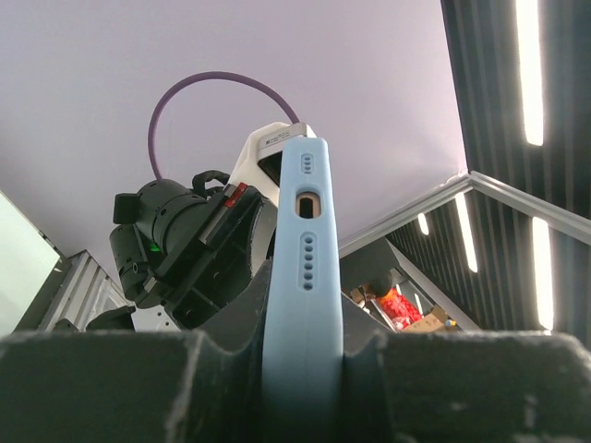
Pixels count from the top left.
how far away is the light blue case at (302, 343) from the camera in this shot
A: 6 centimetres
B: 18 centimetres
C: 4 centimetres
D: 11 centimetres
A
